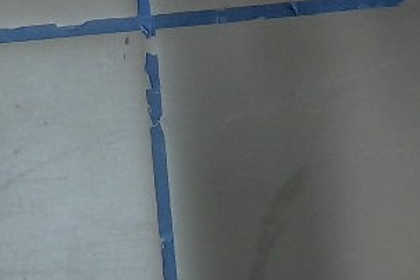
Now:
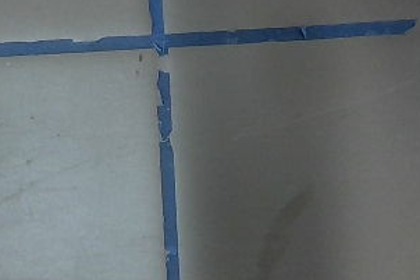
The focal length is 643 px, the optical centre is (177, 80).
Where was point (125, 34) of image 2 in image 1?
[110, 16]
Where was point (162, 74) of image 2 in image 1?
[149, 57]
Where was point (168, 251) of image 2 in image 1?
[163, 238]
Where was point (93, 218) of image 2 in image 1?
[85, 207]
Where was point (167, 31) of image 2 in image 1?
[153, 12]
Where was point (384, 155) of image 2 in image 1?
[381, 132]
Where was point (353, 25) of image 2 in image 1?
out of view
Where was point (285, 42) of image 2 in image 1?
[276, 19]
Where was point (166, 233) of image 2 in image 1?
[160, 220]
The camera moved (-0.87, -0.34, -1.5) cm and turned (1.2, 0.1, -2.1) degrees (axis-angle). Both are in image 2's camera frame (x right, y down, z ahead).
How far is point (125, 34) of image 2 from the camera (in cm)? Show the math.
Same point in image 1: (110, 16)
Lens distortion: small
Without the rotation = (110, 16) rotated by (-1.2, -0.1, 2.1) degrees = (111, 27)
Shift in x = 111 - 125 = -14 px
Pixels from centre = 111 - 177 = -66 px
Depth = (focal length * move right - pixels from centre * move ahead) / shift = (643 * (-0.87) - (-66) * (-1.5)) / (-14) = (-559.41 - 99) / (-14) = -658.41 / (-14) = 47.0 cm
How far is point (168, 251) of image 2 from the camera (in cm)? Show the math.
Same point in image 1: (163, 238)
Lens distortion: small
Without the rotation = (163, 238) rotated by (-1.2, -0.1, 2.1) degrees = (156, 252)
Shift in x = 156 - 168 = -12 px
Pixels from centre = 156 - 177 = -21 px
Depth = (focal length * move right - pixels from centre * move ahead) / shift = (643 * (-0.87) - (-21) * (-1.5)) / (-12) = (-559.41 - 31.5) / (-12) = -590.91 / (-12) = 49.2 cm
